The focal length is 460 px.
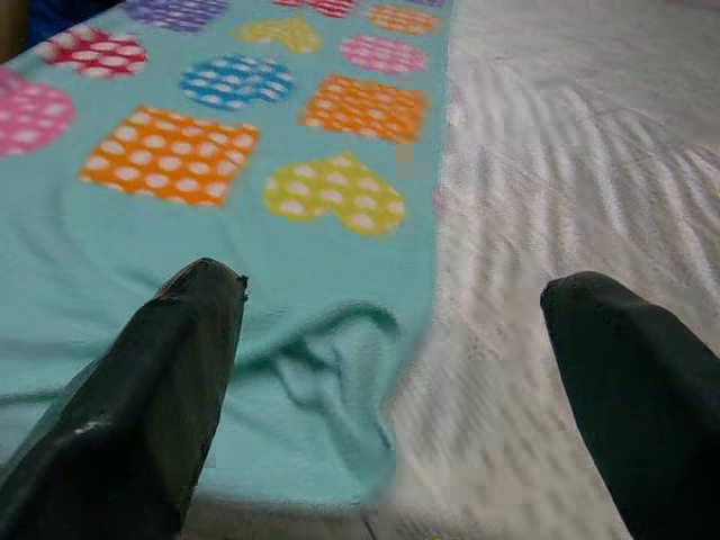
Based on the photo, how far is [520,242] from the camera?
429 millimetres

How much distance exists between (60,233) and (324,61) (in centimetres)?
43.1

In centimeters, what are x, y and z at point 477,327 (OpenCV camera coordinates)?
(8.8, 4.7, 35.1)

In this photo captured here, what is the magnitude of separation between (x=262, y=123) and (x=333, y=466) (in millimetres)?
383

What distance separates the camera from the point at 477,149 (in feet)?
1.762

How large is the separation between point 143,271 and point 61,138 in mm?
211

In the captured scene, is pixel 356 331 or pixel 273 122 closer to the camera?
pixel 356 331

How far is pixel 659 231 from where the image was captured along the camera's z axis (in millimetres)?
470

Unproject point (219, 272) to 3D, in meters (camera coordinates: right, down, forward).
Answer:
(-0.029, 0.001, 0.094)

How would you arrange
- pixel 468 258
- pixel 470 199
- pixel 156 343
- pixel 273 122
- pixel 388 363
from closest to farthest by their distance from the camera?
pixel 156 343
pixel 388 363
pixel 468 258
pixel 470 199
pixel 273 122

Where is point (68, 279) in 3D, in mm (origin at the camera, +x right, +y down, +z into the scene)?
(-207, 9, 323)

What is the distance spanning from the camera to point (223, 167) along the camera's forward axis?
0.444 meters

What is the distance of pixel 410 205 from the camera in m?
0.439

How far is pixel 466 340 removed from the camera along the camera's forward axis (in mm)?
342

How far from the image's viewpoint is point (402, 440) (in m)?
0.281

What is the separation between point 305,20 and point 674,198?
1.927ft

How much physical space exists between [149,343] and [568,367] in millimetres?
77

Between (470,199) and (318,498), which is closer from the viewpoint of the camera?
(318,498)

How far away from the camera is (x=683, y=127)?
64.8 cm

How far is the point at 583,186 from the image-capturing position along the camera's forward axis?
1.672 ft

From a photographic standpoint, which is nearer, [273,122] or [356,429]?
[356,429]

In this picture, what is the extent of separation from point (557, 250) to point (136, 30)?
0.613 meters

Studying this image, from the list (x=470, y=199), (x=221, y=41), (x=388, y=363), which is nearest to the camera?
(x=388, y=363)
